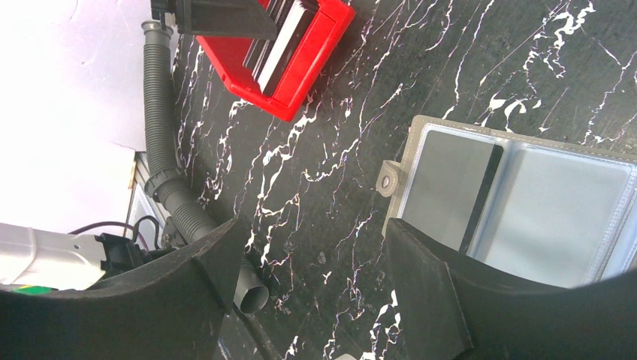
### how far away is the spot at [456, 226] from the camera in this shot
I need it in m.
0.227 meters

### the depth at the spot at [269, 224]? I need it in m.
0.396 meters

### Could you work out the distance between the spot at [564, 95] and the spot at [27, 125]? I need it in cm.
77.4 centimeters

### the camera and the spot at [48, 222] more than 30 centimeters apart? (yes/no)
yes

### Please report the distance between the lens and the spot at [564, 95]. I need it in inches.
7.7 inches

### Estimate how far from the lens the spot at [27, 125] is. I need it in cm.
57.7 centimeters

